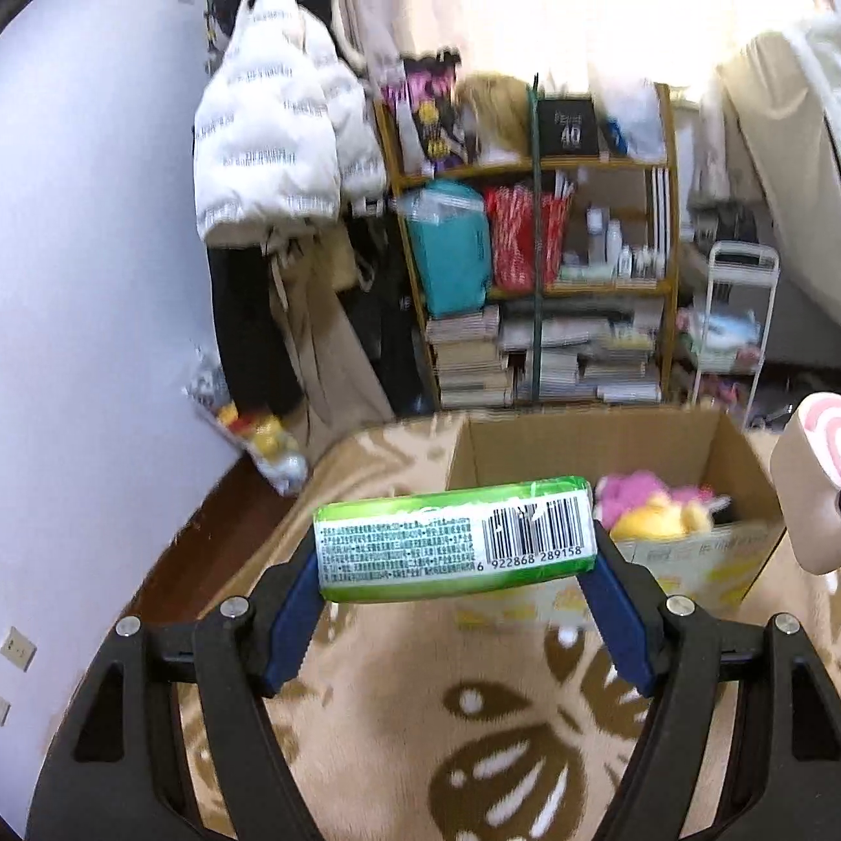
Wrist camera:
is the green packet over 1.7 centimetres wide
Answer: Yes.
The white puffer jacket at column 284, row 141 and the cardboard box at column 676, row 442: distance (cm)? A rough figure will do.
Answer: Roughly 75 centimetres.
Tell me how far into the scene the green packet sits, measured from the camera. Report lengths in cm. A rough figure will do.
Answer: Roughly 10 centimetres.
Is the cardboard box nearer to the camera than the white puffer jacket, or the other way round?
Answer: The cardboard box.
